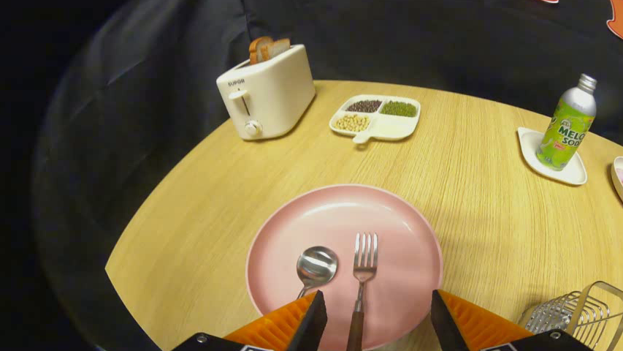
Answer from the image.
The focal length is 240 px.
Which is the closer of the two, the spoon located at (313,268) or the point at (346,61)?
a) the spoon located at (313,268)
b) the point at (346,61)
a
How far off is the point at (218,182) from whoever took this picture?
a) 0.792 m
b) 0.422 m
c) 1.489 m
d) 0.224 m
b
Now find how far the spoon located at (313,268) is from the table located at (505,219).
a) 0.169 m
b) 0.244 m
b
Which is further into the scene, the point at (478,316) or the point at (341,199)?
a) the point at (341,199)
b) the point at (478,316)
a
